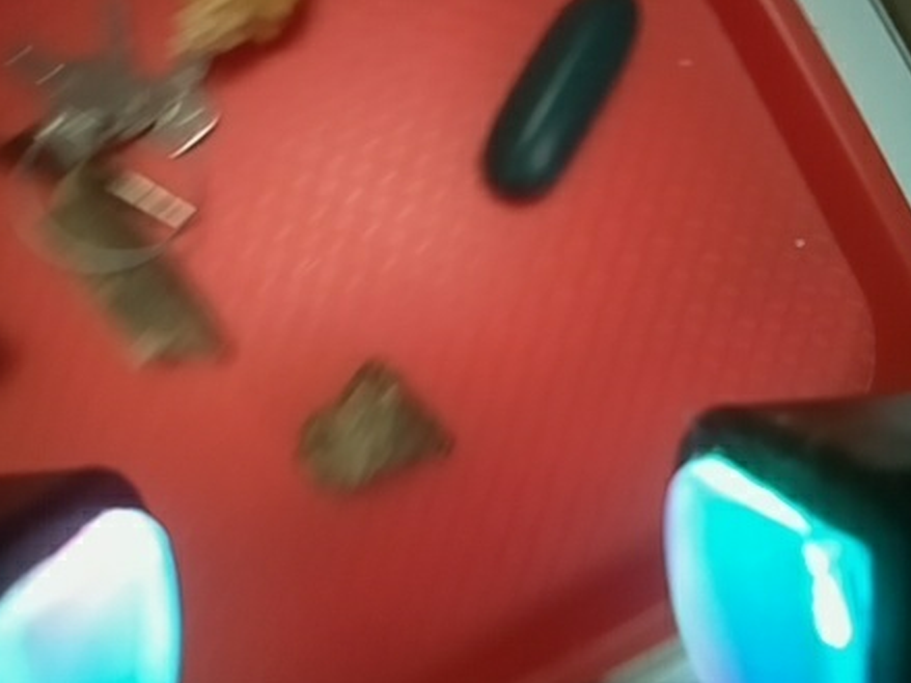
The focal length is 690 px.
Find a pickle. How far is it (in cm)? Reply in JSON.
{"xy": [561, 88], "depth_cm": 21.4}
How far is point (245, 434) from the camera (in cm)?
21.8
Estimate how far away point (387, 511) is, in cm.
21.8
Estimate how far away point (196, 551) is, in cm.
21.5
